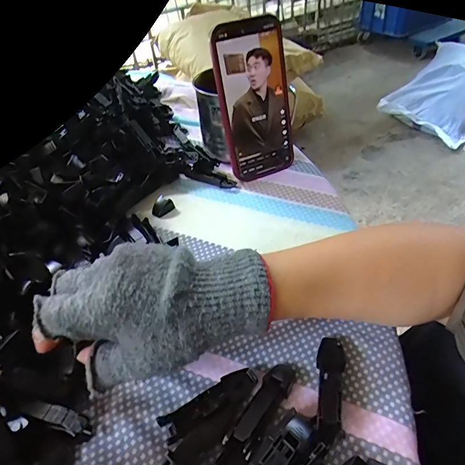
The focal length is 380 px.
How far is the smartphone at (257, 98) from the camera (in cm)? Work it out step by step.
Edge pixels: (241, 19), (263, 176)
Actual span across the view ≈ 16.9 cm
Span in the image = √((263 - 241)² + (176 - 19)²) = 159 px
Distance = focal length × actual span / span in the image = 380 × 16.9 / 159 = 40.4 cm
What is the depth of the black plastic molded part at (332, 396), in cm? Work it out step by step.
Edge pixels: (330, 337), (330, 443)
Actual span across the view ≈ 7.1 cm
Span in the image = 443 - 337 = 106 px
Distance = focal length × actual span / span in the image = 380 × 7.1 / 106 = 25.5 cm
